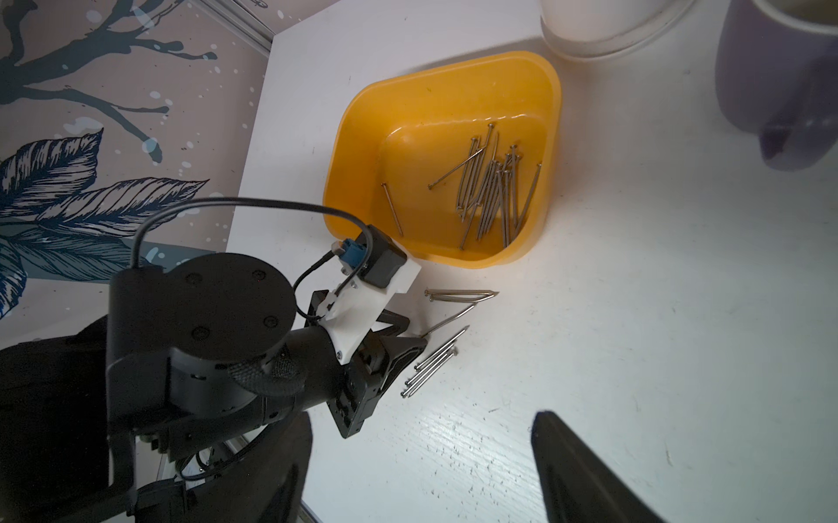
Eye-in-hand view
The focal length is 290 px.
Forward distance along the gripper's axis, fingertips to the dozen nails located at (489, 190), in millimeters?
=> 228 mm more.
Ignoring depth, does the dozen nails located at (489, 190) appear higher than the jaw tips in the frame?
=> Yes.
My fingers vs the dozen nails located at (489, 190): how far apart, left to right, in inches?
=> 2.6 in to the right to line up with the dozen nails located at (489, 190).
